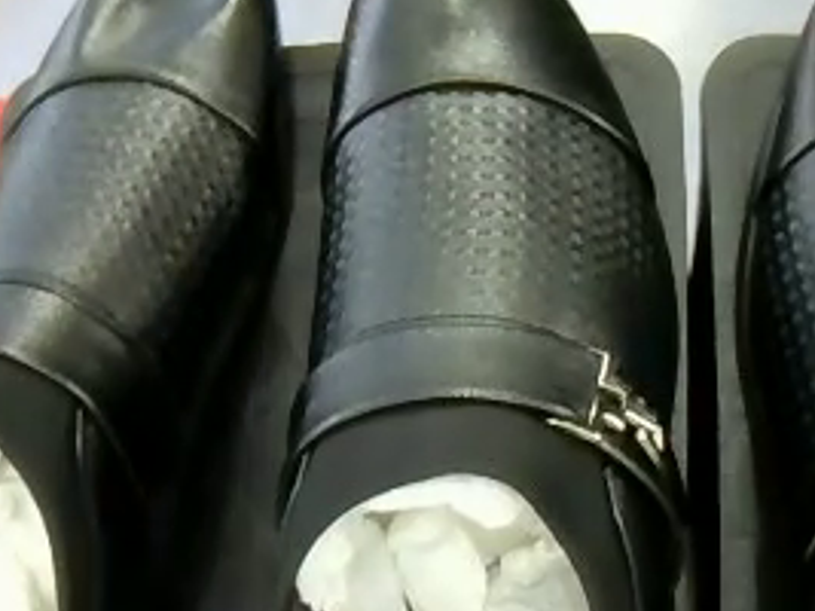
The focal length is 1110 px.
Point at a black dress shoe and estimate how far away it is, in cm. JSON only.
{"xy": [496, 291], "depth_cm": 22.5}
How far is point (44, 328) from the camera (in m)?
0.235
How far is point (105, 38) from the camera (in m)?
0.288
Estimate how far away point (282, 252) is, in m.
0.319
